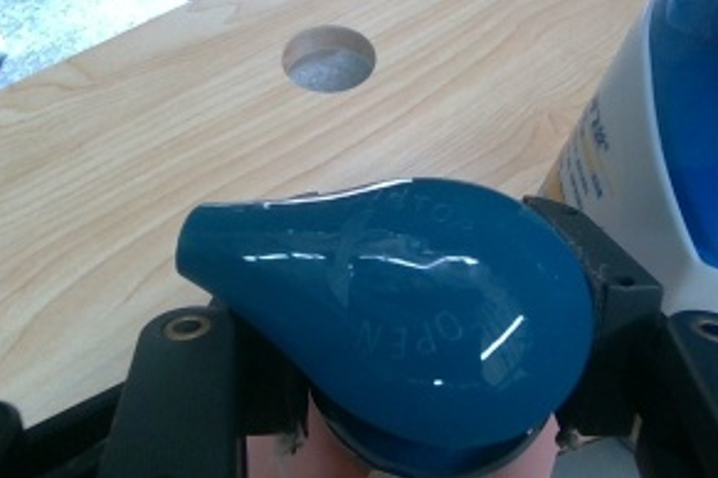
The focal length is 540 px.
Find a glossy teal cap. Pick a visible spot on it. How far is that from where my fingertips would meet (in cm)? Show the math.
Where the fingertips would meet: at (415, 258), depth ≈ 11.4 cm
Glossy teal cap: at (408, 282), depth ≈ 7.0 cm
Ahead = object depth - fingertip depth = 7.0 - 11.4 = -4.4 cm
Right of the fingertips ≈ -0.5 cm
Down from the fingertips ≈ 0.0 cm
Distance = √(ahead² + right² + down²) = √((-4.4)² + (-0.5)² + 0.0²) = 4.4 cm
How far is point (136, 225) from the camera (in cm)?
23.4
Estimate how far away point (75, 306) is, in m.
0.215
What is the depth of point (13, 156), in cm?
25.1
